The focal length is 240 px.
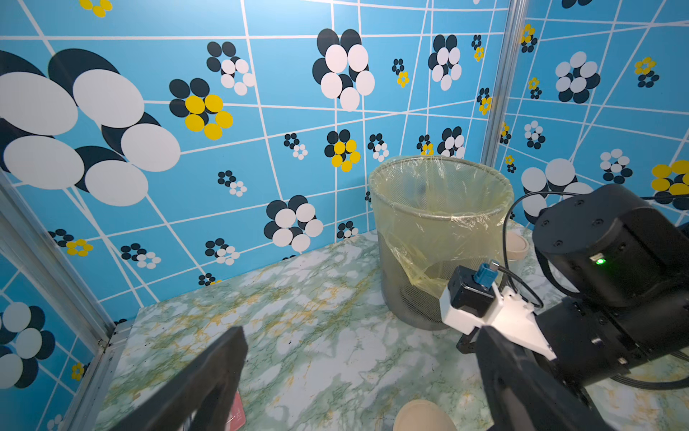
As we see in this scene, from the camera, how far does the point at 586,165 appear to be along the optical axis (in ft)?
2.179

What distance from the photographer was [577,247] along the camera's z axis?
175 millimetres

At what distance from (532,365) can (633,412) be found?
565mm

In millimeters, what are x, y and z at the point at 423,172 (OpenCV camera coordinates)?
(166, -69, 593)

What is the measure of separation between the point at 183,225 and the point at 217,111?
0.885 ft

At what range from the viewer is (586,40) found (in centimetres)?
60.5

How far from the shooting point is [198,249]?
614mm

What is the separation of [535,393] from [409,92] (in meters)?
0.719

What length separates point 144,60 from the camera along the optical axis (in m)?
0.443

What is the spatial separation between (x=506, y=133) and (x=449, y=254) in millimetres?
678

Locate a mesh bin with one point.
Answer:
[439,223]

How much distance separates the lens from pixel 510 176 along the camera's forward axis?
874 mm

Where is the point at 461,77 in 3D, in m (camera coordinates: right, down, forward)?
(0.322, -0.360, 0.741)

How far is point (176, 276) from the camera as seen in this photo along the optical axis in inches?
24.25

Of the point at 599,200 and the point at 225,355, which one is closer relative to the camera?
the point at 225,355

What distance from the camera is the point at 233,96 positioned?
1.690ft

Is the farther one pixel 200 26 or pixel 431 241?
pixel 200 26

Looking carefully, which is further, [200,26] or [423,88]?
[423,88]

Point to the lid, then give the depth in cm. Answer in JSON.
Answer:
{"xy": [423, 416], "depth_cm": 30.4}
